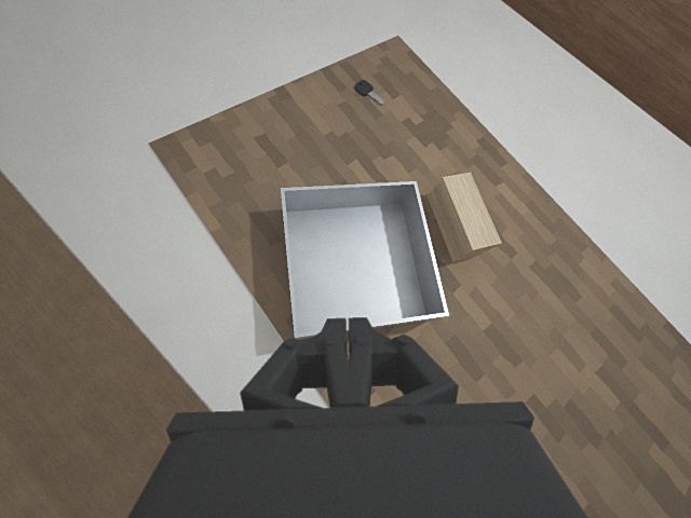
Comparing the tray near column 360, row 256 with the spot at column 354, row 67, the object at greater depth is the spot at column 354, row 67.
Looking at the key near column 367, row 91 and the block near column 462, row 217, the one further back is the key.
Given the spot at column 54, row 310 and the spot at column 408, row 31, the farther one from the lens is the spot at column 54, row 310.
